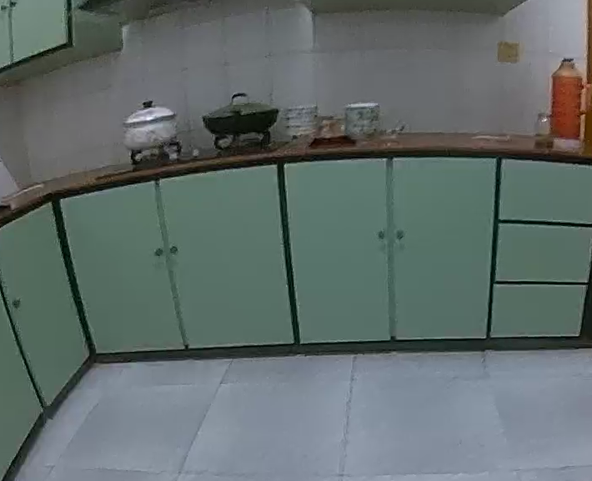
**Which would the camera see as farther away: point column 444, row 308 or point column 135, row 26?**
Point column 135, row 26 is deeper.

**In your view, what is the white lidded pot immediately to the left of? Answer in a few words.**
The dark lidded pan

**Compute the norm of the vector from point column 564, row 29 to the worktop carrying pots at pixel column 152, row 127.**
Looks like 1.77 meters.

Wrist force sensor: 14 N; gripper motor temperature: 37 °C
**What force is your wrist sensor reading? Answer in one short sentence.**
My wrist force sensor reads 14 N.

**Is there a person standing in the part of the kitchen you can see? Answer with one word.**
No

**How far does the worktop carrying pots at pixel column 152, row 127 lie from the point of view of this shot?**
Maybe 2.01 meters.

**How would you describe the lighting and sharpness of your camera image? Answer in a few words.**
Dim and slightly blurry

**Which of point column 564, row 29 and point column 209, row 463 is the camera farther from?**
Point column 564, row 29 lies farther out.

